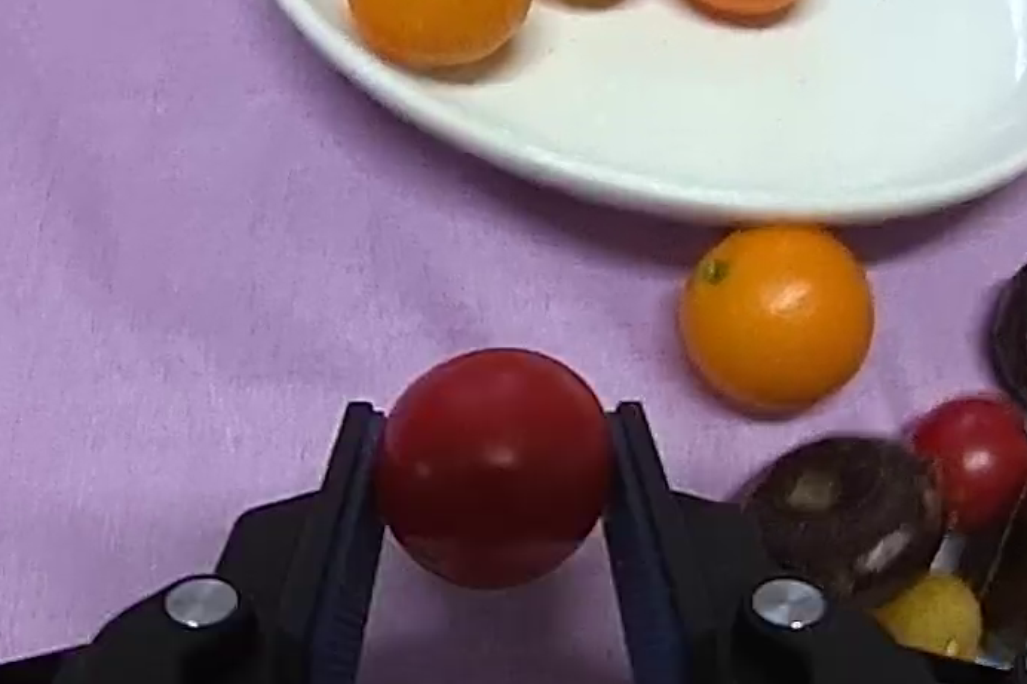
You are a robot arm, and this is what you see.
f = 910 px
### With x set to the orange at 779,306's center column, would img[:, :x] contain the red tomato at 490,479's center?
yes

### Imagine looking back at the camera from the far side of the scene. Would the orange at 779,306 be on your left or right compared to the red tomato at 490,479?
left

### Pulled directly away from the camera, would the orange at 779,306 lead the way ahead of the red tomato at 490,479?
yes

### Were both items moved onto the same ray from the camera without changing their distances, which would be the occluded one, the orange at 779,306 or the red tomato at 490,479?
the orange

